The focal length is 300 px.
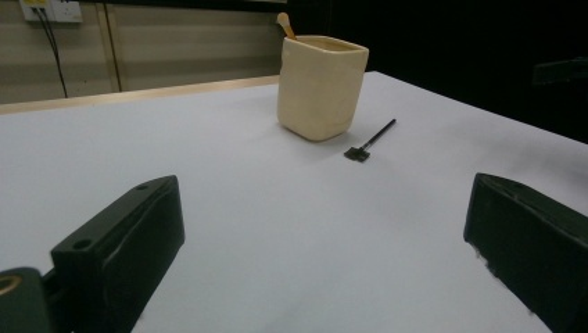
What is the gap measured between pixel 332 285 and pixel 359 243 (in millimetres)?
49

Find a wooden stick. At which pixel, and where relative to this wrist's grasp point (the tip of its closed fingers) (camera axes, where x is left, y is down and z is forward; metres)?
[286,24], offset (0.019, -0.172, 0.231)

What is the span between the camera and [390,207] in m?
0.28

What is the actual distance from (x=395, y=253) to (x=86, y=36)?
4.844ft

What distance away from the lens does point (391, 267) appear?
222 millimetres

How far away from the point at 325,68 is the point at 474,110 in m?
0.41

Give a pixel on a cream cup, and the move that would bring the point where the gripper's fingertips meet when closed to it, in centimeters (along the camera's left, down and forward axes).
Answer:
(319, 86), offset (-1.8, -9.6, 21.9)

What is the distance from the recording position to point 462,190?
1.067 ft

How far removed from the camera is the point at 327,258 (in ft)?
0.72

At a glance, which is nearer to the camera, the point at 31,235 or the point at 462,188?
the point at 31,235

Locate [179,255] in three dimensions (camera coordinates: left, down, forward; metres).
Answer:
(0.079, 0.061, 0.206)

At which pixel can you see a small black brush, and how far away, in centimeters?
(370, 142), 39.3 centimeters

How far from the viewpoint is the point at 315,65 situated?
1.070ft

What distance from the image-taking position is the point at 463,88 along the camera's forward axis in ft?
3.34

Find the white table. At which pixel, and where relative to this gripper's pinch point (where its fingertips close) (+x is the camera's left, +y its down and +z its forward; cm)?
(229, 181), offset (7.1, 0.6, 17.3)

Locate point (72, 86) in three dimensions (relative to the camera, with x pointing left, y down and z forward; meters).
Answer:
(0.934, -0.338, 1.256)

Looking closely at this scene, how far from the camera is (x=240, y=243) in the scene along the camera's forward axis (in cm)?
22.3

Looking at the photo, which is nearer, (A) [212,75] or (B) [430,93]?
(B) [430,93]

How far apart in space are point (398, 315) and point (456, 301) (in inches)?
1.85

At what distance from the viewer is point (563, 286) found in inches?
2.39
